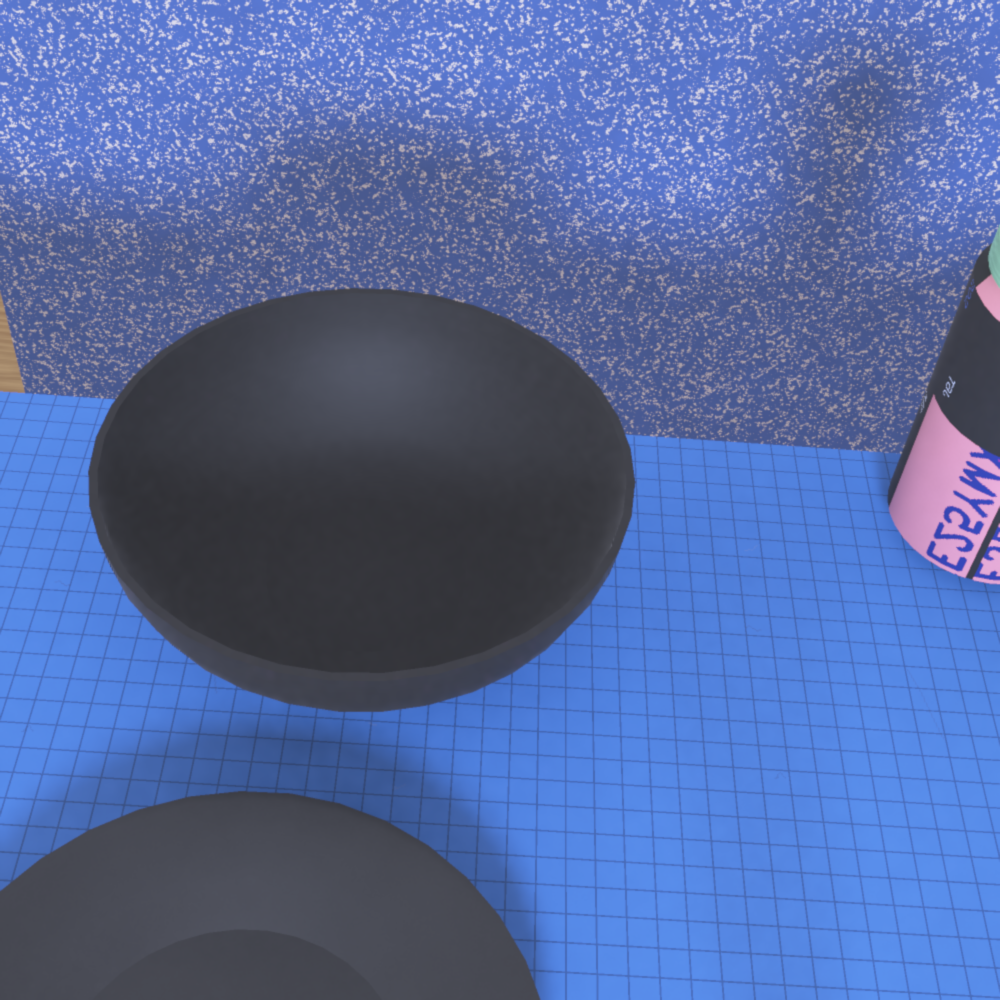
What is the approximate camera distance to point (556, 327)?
999 millimetres

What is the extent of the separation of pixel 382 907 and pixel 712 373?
0.66m

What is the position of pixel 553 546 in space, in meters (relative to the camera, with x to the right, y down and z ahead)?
(0.020, 0.017, 0.522)

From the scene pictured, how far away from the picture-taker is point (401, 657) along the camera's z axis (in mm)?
502

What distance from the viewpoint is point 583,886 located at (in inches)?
17.81

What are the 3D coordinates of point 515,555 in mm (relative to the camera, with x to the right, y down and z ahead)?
(6, 21, 532)

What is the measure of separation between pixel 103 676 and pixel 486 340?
7.41 inches

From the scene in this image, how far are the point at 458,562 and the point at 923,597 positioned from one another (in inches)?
7.01

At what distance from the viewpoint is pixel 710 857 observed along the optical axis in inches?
18.20

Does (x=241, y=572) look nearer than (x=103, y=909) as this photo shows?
No

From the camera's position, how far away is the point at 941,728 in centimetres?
50.3

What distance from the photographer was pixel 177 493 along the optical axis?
52.3cm

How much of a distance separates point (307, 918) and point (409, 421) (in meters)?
0.21

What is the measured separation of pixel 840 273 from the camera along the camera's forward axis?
3.139 ft

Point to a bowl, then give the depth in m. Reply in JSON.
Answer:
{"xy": [361, 497], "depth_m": 0.554}

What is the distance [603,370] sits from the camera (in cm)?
102.7

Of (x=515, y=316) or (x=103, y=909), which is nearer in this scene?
(x=103, y=909)

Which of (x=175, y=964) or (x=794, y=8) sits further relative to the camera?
(x=794, y=8)
